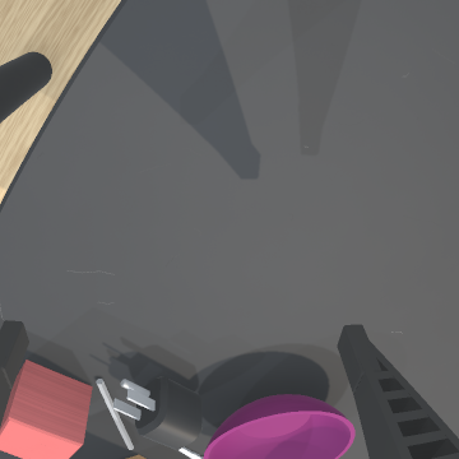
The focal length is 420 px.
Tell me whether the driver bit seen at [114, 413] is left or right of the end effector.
For the driver bit seen at [114, 413], it's left.

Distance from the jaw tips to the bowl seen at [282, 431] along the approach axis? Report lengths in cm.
It's 5.6 centimeters.

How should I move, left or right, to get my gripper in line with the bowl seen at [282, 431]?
It's right for the bowl seen at [282, 431].

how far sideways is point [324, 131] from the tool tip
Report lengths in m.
Best guess: 0.055 meters right.

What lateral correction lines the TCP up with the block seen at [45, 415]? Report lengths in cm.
7.2 centimeters left or so.

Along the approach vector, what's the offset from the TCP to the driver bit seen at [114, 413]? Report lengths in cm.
About 5.3 centimeters along the axis.

